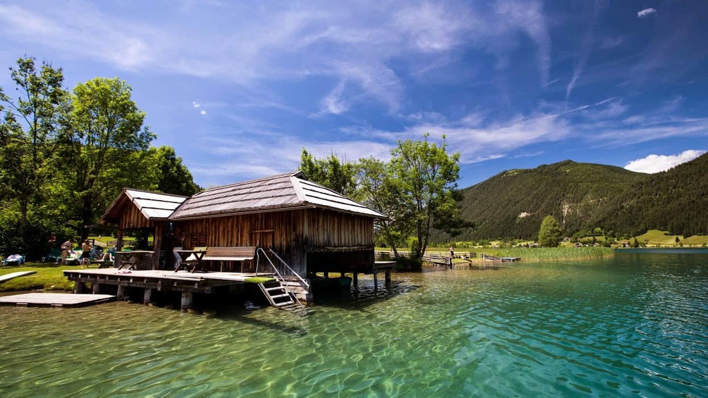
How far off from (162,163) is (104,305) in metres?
33.1

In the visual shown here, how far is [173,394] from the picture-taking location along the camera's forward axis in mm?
5656

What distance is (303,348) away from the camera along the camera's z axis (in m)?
8.38

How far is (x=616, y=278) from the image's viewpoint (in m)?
24.1

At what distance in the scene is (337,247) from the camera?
665 inches

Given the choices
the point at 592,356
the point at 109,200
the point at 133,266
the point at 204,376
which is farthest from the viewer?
the point at 109,200

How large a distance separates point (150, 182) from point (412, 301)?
107 feet

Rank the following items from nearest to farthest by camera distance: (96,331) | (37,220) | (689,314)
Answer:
(96,331)
(689,314)
(37,220)

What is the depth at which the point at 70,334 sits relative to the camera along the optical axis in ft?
31.5

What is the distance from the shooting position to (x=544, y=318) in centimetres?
1186

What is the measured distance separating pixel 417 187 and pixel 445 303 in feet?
87.3

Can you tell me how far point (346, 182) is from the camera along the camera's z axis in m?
44.2

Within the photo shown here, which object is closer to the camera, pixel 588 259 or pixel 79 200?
pixel 79 200

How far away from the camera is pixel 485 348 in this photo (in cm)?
848

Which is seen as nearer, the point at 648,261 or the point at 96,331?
the point at 96,331

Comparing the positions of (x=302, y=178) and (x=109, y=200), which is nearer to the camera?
(x=302, y=178)

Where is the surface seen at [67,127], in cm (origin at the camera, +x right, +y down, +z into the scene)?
(-2656, -667, 2825)

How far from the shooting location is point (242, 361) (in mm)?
7434

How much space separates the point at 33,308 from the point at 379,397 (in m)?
16.7

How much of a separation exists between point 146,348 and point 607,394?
35.5 feet

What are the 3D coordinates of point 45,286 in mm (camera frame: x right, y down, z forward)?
(-18628, 5305, 18391)

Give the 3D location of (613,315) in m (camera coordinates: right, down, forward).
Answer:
(10.50, 4.72, 12.29)

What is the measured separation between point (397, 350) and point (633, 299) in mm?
15398
